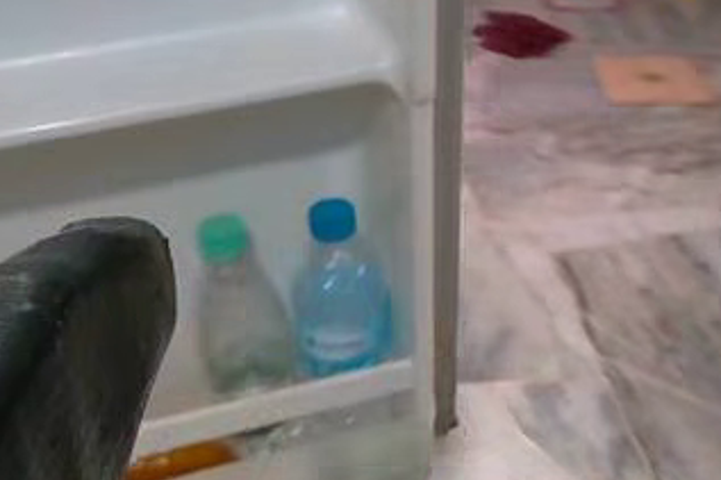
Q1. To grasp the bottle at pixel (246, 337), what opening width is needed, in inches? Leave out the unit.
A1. 2.1

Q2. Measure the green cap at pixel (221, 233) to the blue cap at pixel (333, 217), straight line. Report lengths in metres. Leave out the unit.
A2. 0.068

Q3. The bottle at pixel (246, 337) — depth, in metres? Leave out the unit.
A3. 0.591

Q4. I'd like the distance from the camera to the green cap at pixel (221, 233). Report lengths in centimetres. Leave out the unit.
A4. 55.2

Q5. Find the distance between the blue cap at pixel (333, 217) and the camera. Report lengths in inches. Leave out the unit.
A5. 22.4

